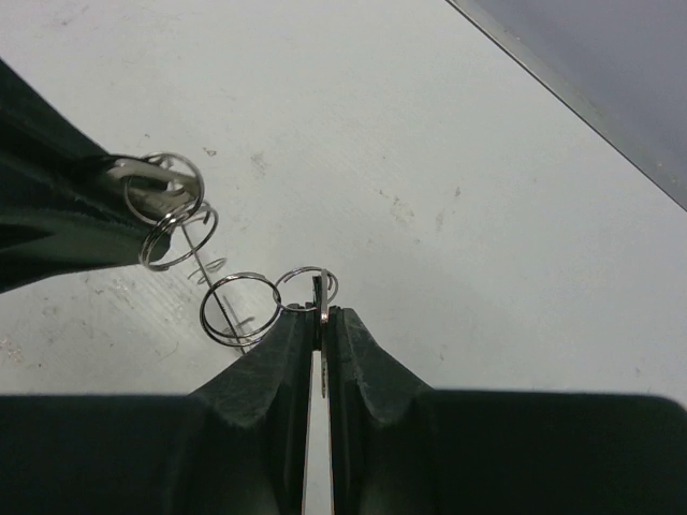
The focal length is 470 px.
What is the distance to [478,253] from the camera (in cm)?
39.1

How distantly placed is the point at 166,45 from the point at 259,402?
38.9 centimetres

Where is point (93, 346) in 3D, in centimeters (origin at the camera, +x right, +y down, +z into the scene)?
(-16.8, 5.9, 30.6)

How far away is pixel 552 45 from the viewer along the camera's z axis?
47.0 cm

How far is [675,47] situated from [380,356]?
455 mm

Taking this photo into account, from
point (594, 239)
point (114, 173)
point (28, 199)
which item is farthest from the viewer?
point (594, 239)

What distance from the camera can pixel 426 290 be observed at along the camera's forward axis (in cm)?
37.2

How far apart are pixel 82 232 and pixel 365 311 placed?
10.64 inches

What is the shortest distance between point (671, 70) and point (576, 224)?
159 mm

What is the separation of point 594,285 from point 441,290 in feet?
0.470

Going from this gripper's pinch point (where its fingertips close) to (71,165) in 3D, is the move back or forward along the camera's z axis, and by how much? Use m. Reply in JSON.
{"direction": "back", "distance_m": 0.054}

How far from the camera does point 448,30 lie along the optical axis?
0.452m

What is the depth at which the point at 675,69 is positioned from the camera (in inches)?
16.32

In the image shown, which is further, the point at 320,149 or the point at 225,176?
the point at 320,149

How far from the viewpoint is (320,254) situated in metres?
0.360

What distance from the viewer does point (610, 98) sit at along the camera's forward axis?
1.544 feet

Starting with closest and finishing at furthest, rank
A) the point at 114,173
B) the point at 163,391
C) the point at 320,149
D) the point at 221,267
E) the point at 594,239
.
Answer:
the point at 114,173
the point at 163,391
the point at 221,267
the point at 320,149
the point at 594,239

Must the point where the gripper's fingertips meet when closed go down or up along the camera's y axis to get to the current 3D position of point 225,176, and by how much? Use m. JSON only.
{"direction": "up", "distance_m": 0.081}

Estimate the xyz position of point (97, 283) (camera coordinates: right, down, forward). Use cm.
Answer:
(-17.1, 1.8, 31.7)

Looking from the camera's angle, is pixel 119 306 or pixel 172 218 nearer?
pixel 172 218

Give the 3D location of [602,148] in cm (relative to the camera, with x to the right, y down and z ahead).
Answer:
(25.0, -10.5, 45.5)

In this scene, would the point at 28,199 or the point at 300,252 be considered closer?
the point at 28,199

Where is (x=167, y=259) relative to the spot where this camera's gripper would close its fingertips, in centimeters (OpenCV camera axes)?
(-11.9, -1.7, 18.3)

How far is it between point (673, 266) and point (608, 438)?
49.3cm

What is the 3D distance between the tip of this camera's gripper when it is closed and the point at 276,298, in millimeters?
198

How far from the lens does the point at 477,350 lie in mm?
367

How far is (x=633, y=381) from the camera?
0.391m
